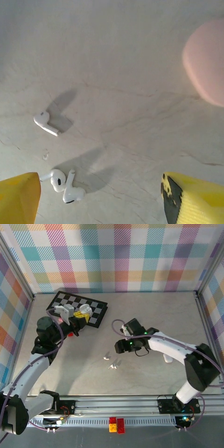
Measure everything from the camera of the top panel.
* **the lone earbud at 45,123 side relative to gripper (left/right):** Left
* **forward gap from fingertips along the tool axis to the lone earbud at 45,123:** 10.1 cm
